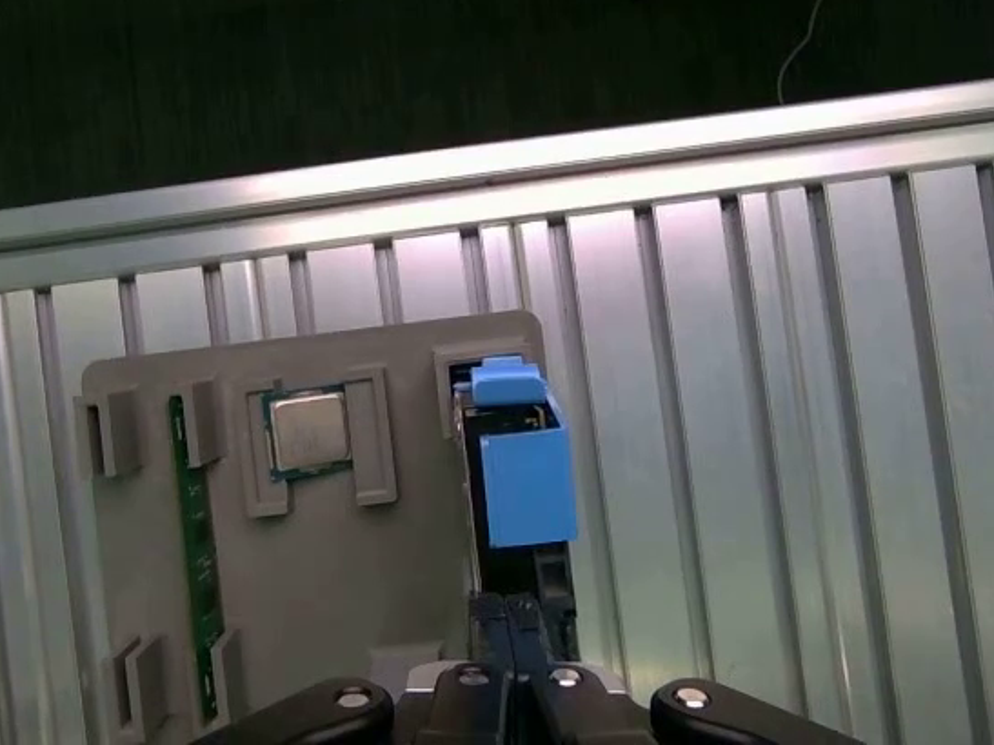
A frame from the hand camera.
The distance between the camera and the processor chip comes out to 12.1 inches.
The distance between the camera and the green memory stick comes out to 11.6 inches.
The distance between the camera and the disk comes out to 6.3 inches.
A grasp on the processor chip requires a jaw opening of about 1.3 inches.
